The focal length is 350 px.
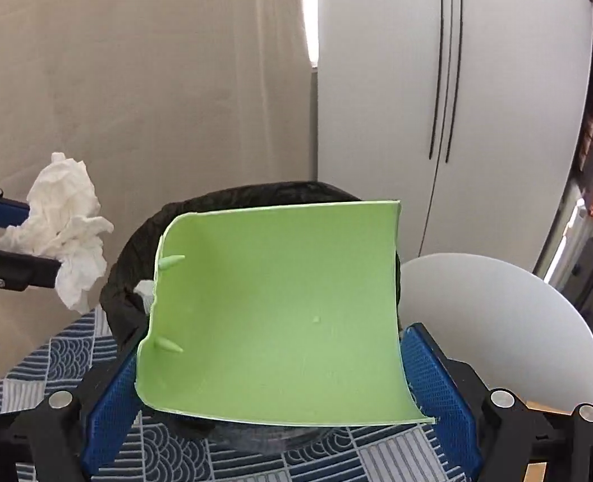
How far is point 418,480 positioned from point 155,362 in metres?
0.309

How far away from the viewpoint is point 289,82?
3.622 ft

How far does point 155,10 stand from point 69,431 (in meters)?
0.784

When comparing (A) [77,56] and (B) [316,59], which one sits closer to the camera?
(A) [77,56]

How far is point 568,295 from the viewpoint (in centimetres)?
83.8

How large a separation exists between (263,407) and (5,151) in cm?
60.9

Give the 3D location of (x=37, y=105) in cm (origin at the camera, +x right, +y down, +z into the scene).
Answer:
(-44.8, -23.8, 44.3)

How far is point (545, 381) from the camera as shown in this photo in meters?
0.352

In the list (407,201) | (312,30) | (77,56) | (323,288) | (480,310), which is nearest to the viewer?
(323,288)

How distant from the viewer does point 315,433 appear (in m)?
0.272

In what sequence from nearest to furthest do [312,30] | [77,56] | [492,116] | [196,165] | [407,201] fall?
[77,56] → [196,165] → [492,116] → [312,30] → [407,201]

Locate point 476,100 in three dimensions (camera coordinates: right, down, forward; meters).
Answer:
(0.606, -0.462, 0.969)

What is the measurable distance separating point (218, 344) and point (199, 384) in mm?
17

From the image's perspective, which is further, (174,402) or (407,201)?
(407,201)

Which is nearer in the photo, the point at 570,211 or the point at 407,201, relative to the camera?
the point at 570,211

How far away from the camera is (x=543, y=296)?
1.259ft

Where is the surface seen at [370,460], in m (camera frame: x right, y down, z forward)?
(0.078, 0.222, 0.293)

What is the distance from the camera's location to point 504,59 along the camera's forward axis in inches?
33.17

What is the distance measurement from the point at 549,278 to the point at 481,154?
507 millimetres

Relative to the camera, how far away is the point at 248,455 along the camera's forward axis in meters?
0.301

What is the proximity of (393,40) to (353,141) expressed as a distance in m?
0.430

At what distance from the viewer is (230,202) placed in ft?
1.210

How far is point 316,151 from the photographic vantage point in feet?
4.686
